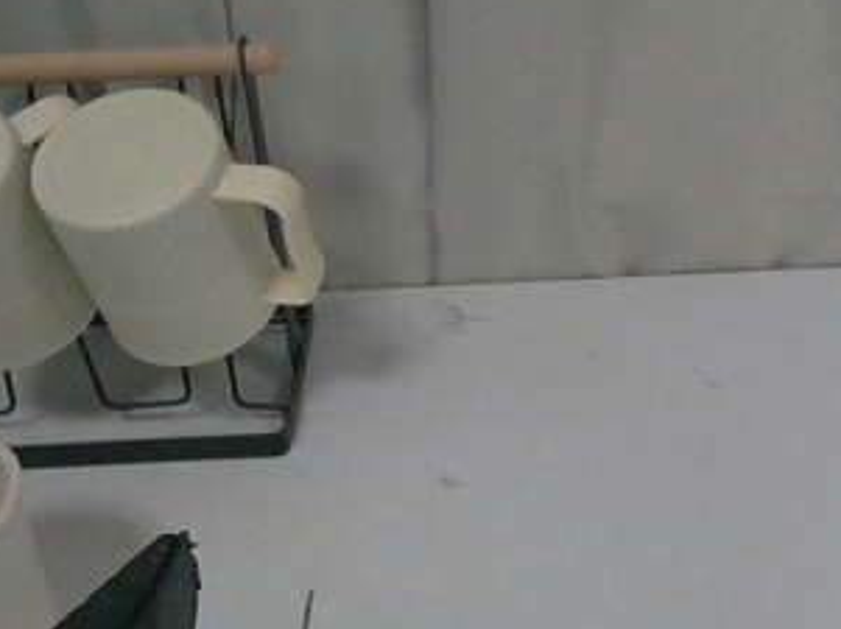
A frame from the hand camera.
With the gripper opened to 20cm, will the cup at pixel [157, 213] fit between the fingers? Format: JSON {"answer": true}
